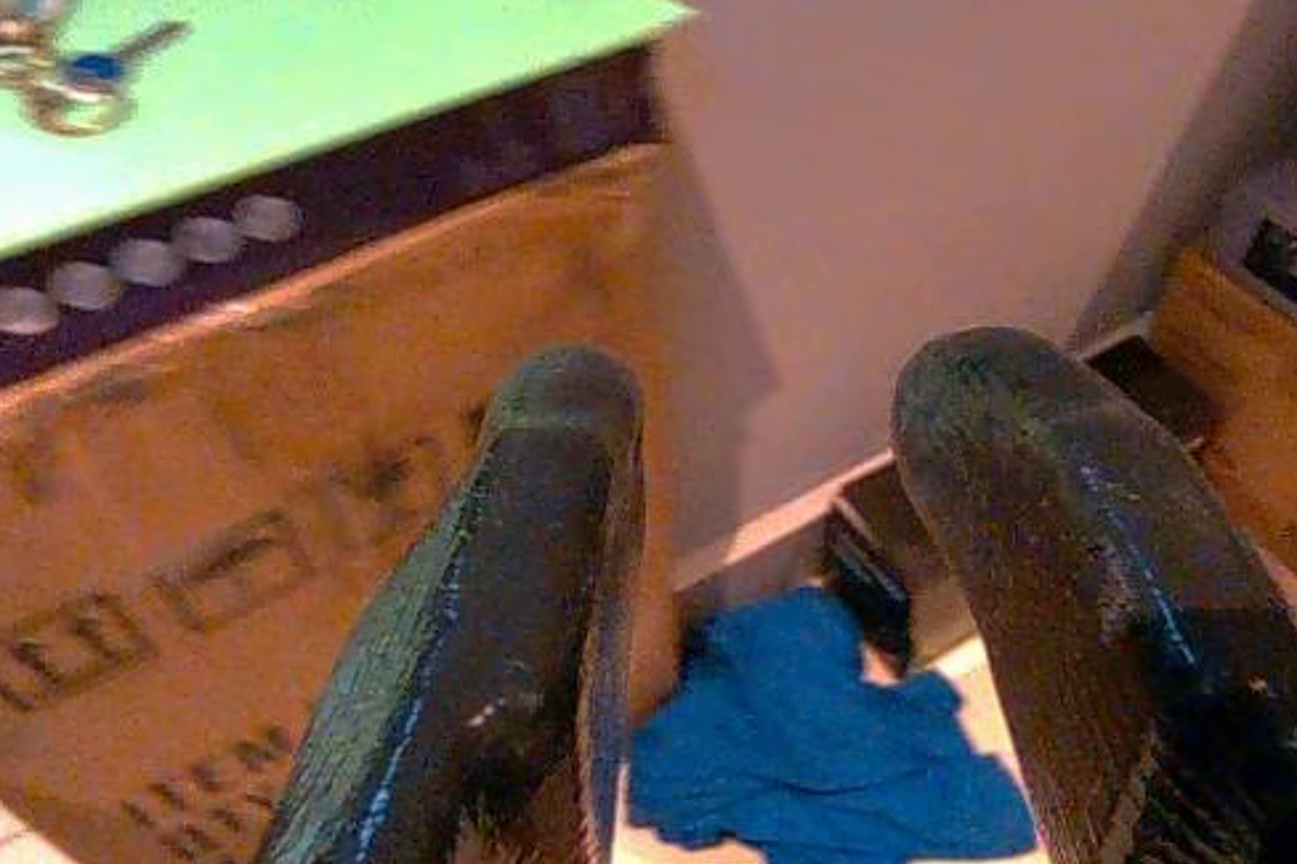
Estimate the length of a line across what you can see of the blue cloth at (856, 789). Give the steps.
True size: about 21.4 cm
Endpoints: (683, 676), (959, 857)
Size in the image = sqrt((959 - 683)^2 + (857 - 676)^2) = 330 px
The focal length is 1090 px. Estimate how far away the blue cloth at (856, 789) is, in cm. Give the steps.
Depth = focal length * true size / size in the image = 1090 * 21.4 / 330 = 70.7 cm
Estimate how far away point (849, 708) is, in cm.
74.0
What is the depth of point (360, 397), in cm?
38.9
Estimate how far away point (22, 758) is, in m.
0.405
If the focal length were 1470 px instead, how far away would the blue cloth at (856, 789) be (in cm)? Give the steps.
Depth = focal length * true size / size in the image = 1470 * 21.4 / 330 = 95.3 cm
